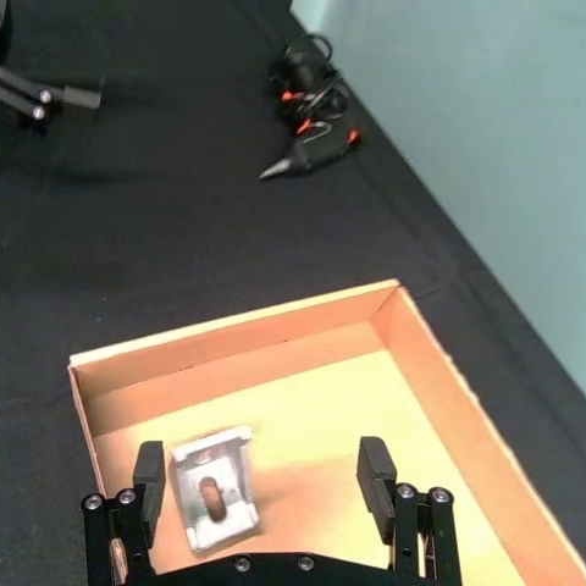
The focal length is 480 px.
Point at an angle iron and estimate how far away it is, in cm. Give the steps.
Location: (214, 496)
Endpoints: (177, 500), (250, 483)
Size in the image = √((250 − 177)² + (500 − 483)²) = 75 px
True size ≈ 3.5 cm
Depth = focal length × true size ÷ size in the image = 480 × 3.5 ÷ 75 = 22.4 cm
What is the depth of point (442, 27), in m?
0.693
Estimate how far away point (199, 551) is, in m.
0.221
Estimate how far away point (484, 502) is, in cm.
27.1
